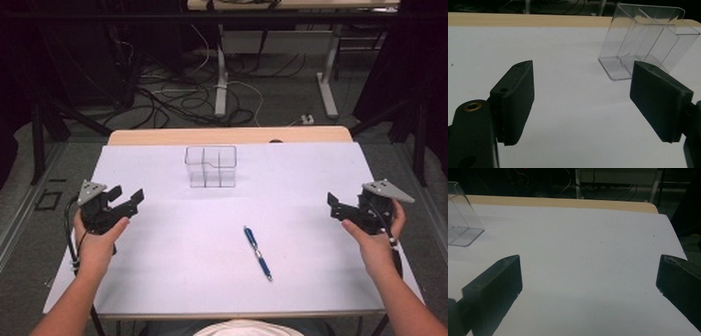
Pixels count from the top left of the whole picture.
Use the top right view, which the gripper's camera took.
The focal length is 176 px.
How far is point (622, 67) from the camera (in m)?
0.315
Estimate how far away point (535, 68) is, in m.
0.273
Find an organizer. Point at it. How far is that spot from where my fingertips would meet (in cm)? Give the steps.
Where the fingertips would meet: at (587, 74), depth ≈ 11.2 cm
Organizer: at (647, 42), depth ≈ 28.0 cm
Ahead = object depth − fingertip depth = 28.0 − 11.2 = 16.8 cm
Right of the fingertips ≈ 11.1 cm
Down from the fingertips ≈ -4.9 cm
Distance = √(ahead² + right² + down²) = √(16.8² + 11.1² + (-4.9)²) = 20.7 cm
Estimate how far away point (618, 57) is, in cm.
32.3
